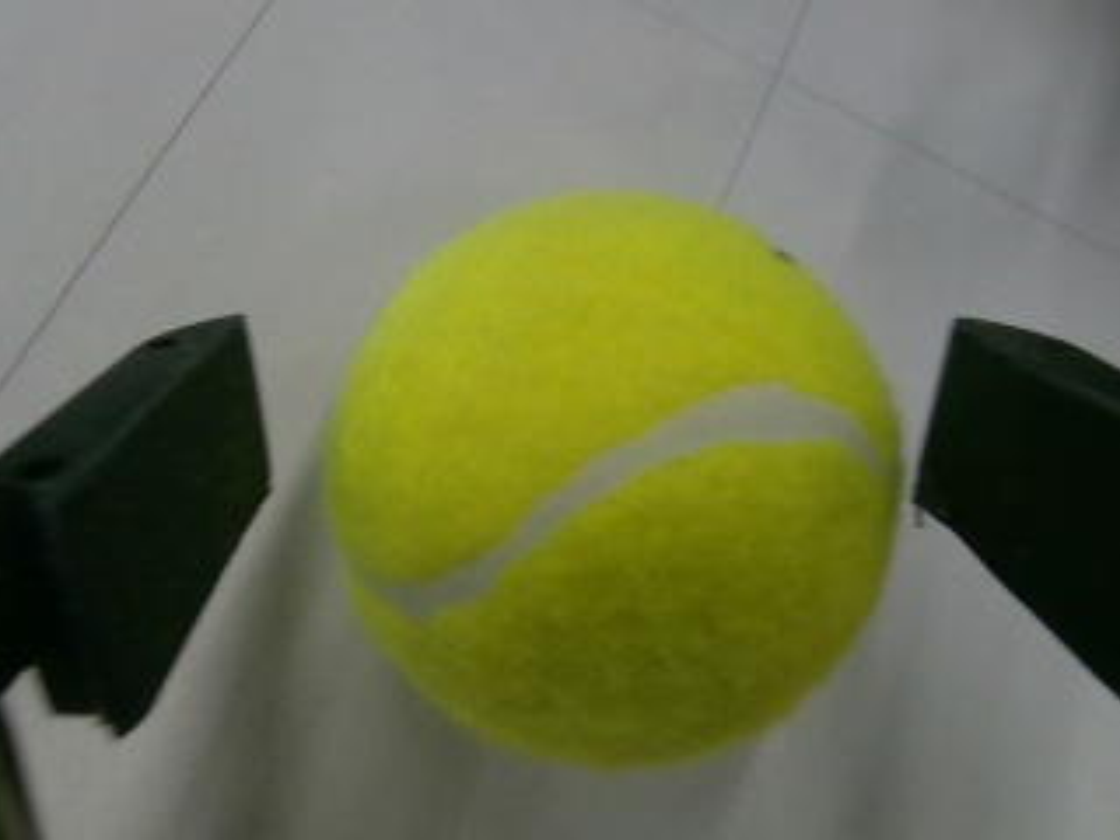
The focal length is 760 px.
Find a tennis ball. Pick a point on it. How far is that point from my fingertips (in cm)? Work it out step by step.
Where the fingertips would meet: pixel (578, 387), depth ≈ 10.8 cm
Tennis ball: pixel (614, 460), depth ≈ 6.4 cm
Ahead = object depth − fingertip depth = 6.4 − 10.8 = -4.4 cm
Right of the fingertips ≈ 0.1 cm
Down from the fingertips ≈ 0.8 cm
Straight-line distance = √(ahead² + right² + down²) = √((-4.4)² + 0.1² + 0.8²) = 4.5 cm
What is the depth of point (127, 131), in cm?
13.0
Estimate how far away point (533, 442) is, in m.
0.066
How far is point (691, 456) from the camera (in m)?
0.064
